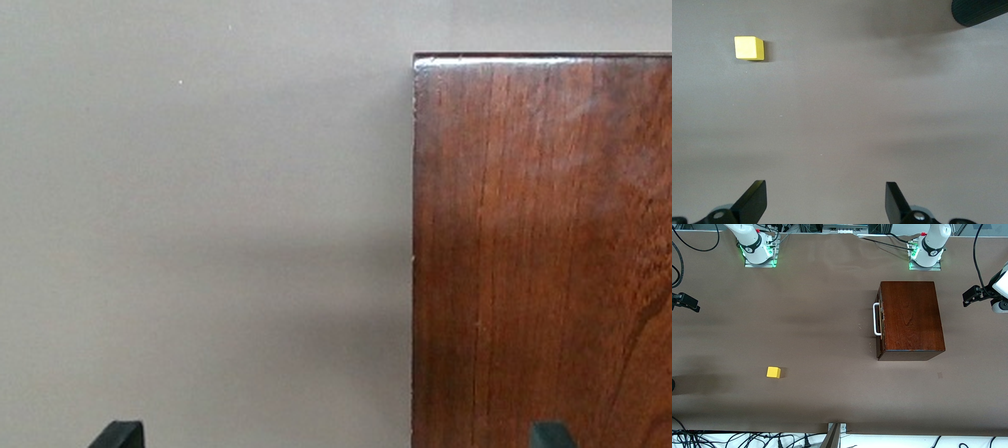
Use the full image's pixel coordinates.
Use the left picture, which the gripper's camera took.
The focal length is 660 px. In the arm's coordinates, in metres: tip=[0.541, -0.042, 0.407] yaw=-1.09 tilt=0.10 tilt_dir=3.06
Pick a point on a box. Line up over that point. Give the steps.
Box: pixel (660, 322)
Going straight down, the gripper lands at: (390, 182)
Error right in the picture ≈ 0.158 m
Error up in the picture ≈ -0.049 m
Picture right, in the arm's axes = (cos(yaw), sin(yaw)) = (cos(-1.09), sin(-1.09)) = (0.462, -0.887)
Picture up, in the arm's axes = (-sin(yaw), cos(yaw)) = (0.887, 0.462)
Move = error right · picture right + error up · picture up = 0.158 · (0.462, -0.887) + (-0.049) · (0.887, 0.462) = (0.030, -0.163) m
New position = tip + move = (0.541, -0.042) + (0.030, -0.163) = (0.571, -0.205) m
Distance to move = √(0.030² + (-0.163)²) = 0.166 m
Lined up before moving (within 0.02 m)? 0.166 ≥ 0.02, so no
